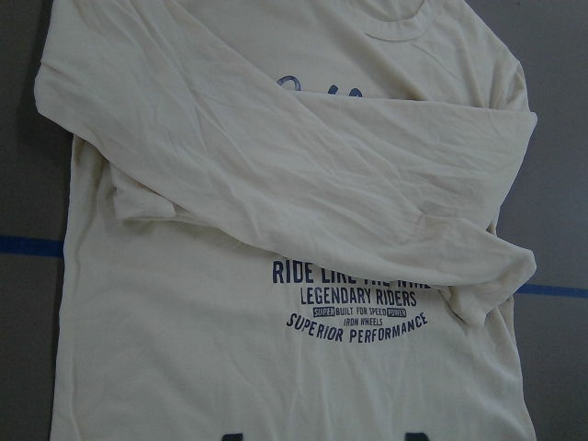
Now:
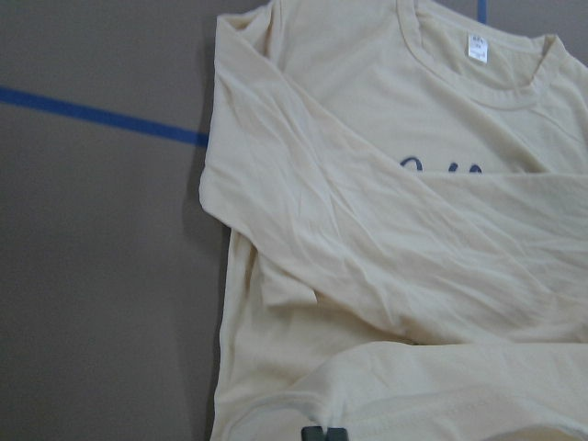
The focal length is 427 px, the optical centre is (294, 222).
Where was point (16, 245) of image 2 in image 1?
out of view
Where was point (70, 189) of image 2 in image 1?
out of view
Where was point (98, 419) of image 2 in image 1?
out of view
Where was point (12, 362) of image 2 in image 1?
out of view
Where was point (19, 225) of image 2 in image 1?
out of view
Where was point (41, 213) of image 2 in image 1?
out of view
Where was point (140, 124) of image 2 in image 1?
out of view
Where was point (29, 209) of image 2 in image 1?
out of view
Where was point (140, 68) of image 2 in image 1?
out of view
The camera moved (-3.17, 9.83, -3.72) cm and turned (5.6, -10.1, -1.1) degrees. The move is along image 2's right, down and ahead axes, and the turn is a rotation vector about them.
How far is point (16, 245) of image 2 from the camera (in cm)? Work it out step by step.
Match in image 1: out of view, so can't triangulate
Depth ≈ 26.4 cm
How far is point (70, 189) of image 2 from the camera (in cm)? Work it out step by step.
Match in image 1: out of view, so can't triangulate
Depth ≈ 27.9 cm
